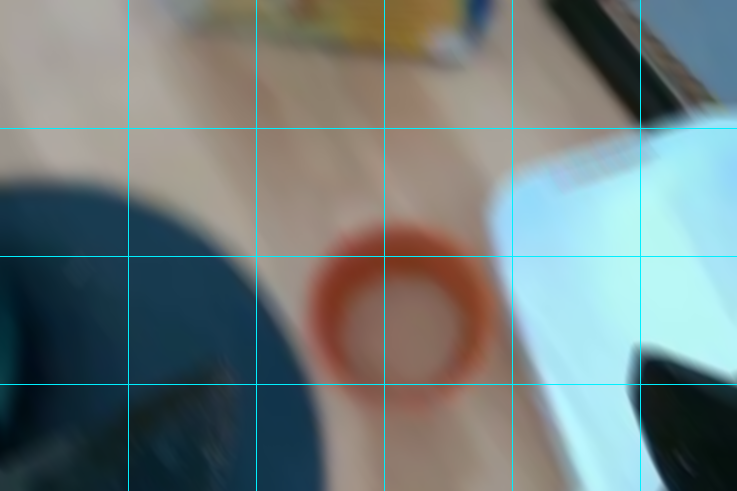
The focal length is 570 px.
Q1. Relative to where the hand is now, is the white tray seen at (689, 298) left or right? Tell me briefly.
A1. Hmm, right.

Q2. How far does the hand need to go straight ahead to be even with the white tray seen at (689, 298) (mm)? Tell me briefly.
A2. Roughly 218 mm ahead of the tips.

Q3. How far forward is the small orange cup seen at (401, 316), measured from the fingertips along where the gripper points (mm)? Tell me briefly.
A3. Looks like 219 mm.

